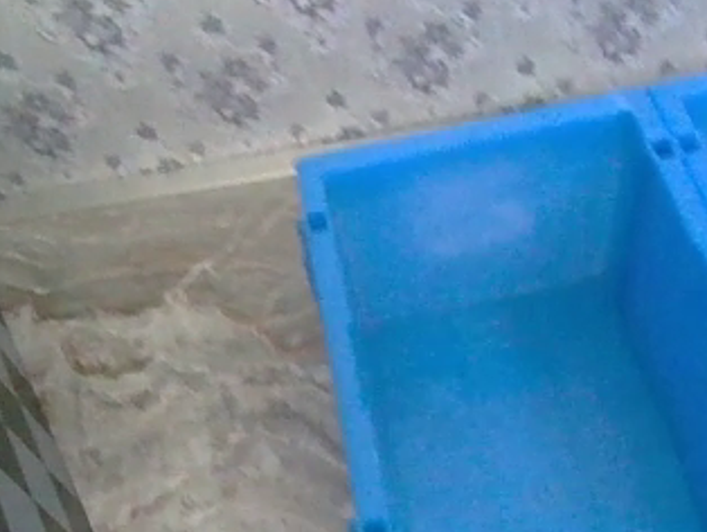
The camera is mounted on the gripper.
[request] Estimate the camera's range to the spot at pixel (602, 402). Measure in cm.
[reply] approximately 40.5 centimetres
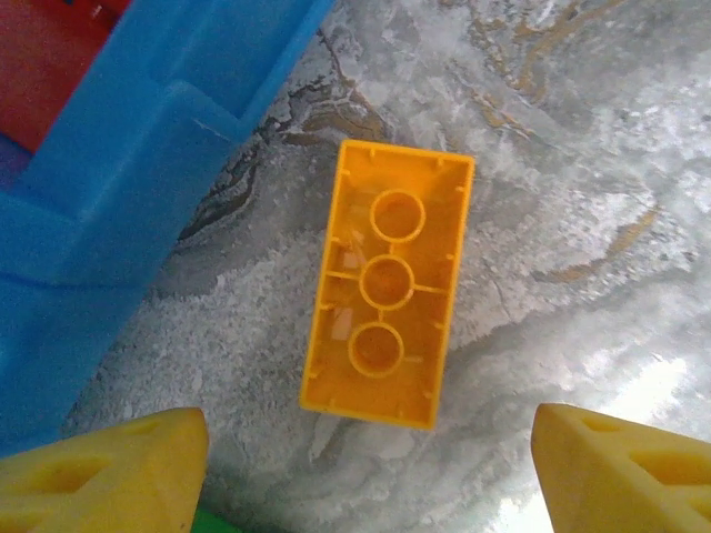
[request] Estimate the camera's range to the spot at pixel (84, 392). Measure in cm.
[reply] approximately 12.8 centimetres
